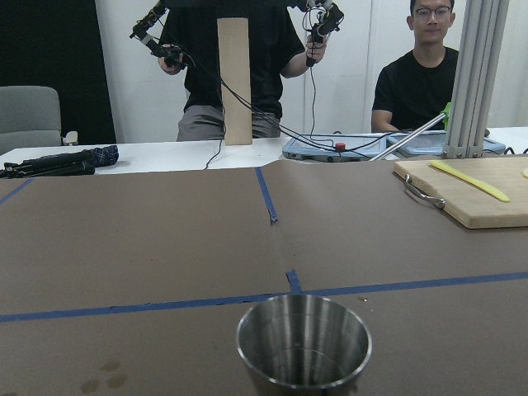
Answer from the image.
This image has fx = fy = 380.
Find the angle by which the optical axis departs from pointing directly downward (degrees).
68
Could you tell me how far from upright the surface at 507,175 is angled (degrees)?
90
